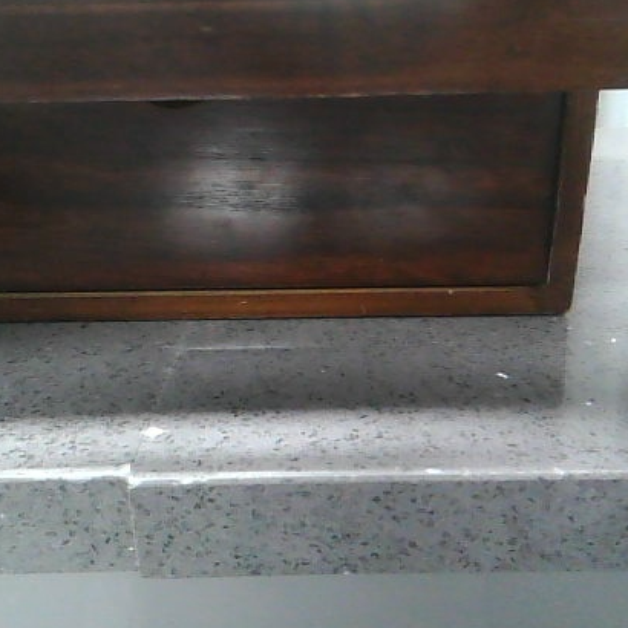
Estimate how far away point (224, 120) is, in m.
0.314
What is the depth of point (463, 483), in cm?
23.7
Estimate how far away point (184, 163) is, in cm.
31.9
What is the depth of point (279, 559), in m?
0.248
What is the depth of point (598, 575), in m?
0.280
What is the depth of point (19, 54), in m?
0.203
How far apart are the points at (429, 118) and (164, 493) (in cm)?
18.5
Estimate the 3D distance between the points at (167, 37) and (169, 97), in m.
0.015
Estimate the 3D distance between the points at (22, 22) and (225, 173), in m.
0.129
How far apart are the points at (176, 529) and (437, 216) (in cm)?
17.2
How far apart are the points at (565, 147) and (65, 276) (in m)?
0.226
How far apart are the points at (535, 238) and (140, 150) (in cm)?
17.5
